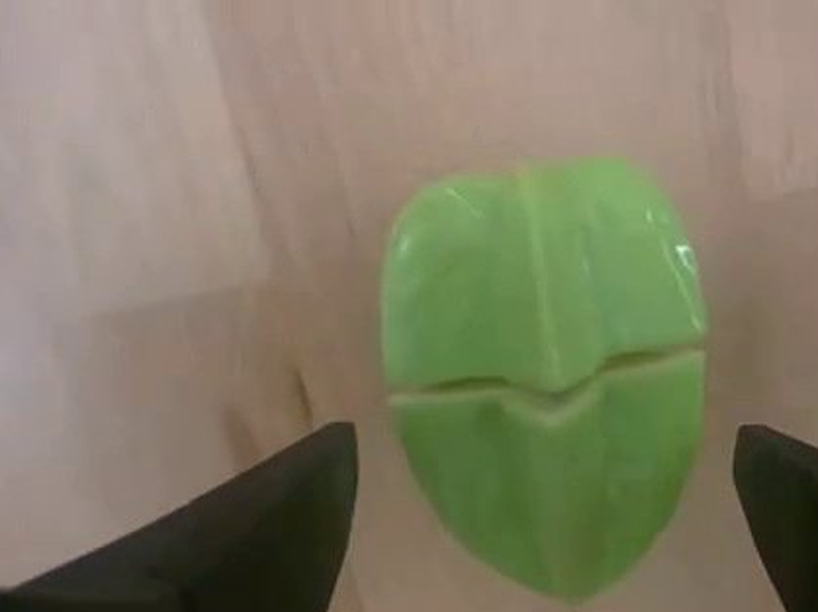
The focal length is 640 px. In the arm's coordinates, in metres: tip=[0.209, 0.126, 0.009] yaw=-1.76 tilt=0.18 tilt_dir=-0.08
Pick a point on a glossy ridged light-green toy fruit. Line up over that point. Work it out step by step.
Glossy ridged light-green toy fruit: pixel (546, 313)
Where the gripper would land: (561, 453)
Gap right in the image ≈ -0.003 m
Gap up in the image ≈ 0.025 m
Image right, in the arm's axes = (cos(yaw), sin(yaw)) = (cos(-1.76), sin(-1.76)) = (-0.188, -0.982)
Image up, in the arm's axes = (-sin(yaw), cos(yaw)) = (0.982, -0.188)
Move = gap right × image right + gap up × image up = -0.003 × (-0.188, -0.982) + 0.025 × (0.982, -0.188) = (0.025, -0.002) m
New position = tip + move = (0.209, 0.126) + (0.025, -0.002) = (0.234, 0.124) m
Distance to move = √(0.025² + (-0.002)²) = 0.025 m
Lined up to begin with (within 0.02 m)? 0.025 ≥ 0.02, so no
